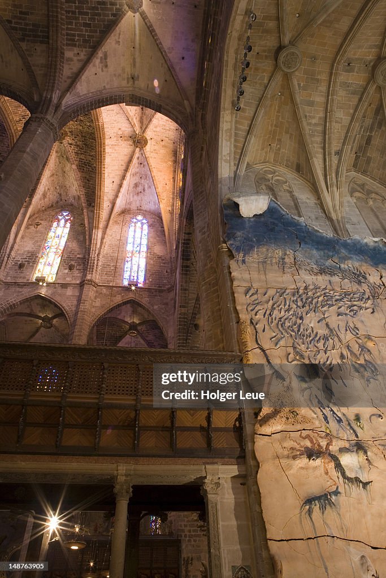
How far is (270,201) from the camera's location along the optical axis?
349 inches

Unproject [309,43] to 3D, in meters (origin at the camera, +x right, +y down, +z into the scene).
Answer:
(3.05, -6.44, 9.98)

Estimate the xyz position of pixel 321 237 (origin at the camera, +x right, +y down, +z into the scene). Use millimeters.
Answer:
(2862, -1136, 8469)

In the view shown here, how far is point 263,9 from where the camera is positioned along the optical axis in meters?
9.24

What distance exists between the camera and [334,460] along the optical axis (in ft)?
17.3

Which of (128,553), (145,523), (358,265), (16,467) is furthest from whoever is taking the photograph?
(145,523)

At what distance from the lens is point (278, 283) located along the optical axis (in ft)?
24.0

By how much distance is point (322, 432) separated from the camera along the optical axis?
5.51 meters

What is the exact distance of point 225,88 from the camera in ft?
31.5

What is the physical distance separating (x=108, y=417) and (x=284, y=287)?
12.9 feet

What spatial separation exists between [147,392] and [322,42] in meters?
9.97

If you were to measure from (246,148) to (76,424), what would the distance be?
778 centimetres

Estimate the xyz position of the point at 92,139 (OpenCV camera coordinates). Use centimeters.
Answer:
(-471, -700, 1784)

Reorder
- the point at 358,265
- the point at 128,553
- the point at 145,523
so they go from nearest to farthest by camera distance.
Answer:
the point at 128,553
the point at 358,265
the point at 145,523

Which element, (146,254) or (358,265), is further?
(146,254)

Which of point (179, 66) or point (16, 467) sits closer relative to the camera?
point (16, 467)

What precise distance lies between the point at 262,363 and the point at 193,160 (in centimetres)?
700

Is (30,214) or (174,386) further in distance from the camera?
(30,214)

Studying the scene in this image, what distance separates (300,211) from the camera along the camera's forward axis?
9.66 meters

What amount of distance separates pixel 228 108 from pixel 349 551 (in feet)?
30.6

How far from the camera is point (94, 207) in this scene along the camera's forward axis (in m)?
18.2

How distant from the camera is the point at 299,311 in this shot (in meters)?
6.97

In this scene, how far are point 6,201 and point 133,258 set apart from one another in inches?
375
